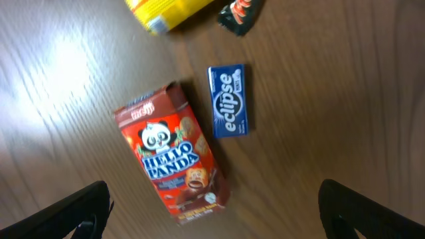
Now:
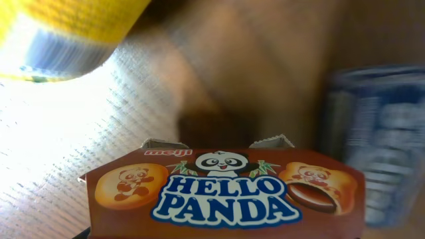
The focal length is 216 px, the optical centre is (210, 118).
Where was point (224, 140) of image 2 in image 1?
[189, 84]
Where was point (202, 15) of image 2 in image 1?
[195, 32]
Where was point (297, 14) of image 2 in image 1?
[228, 42]
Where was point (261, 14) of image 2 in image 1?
[215, 38]
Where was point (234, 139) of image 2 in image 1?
[194, 84]
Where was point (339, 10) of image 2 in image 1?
[242, 46]
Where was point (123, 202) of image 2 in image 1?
moved
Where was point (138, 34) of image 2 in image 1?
[171, 31]
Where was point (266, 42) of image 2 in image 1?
[215, 48]
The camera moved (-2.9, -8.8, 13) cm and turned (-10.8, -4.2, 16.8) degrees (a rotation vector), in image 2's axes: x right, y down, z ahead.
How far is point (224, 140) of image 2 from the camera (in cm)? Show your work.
Same point in image 1: (189, 84)
Lens distortion: small
Corrected for the turn = (189, 84) rotated by (10.8, 4.2, -16.8) degrees = (189, 47)
Shift in y = 47 - 140 = -93 px
Pixels from centre = 47 - 118 = -71 px
Depth = (focal length · move down - pixels from centre · move ahead) / shift = (216 · (-8.8) - (-71) · 13) / (-93) = (-1900.8 - (-923)) / (-93) = -977.8 / (-93) = 10.5 cm
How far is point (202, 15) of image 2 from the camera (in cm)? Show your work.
Same point in image 1: (195, 32)
Lens distortion: small
Corrected for the turn = (195, 32) rotated by (10.8, 4.2, -16.8) degrees = (177, -11)
Shift in y = -11 - 15 = -26 px
Pixels from centre = -11 - 118 = -129 px
Depth = (focal length · move down - pixels from centre · move ahead) / shift = (216 · (-8.8) - (-129) · 13) / (-26) = (-1900.8 - (-1677)) / (-26) = -223.8 / (-26) = 8.6 cm
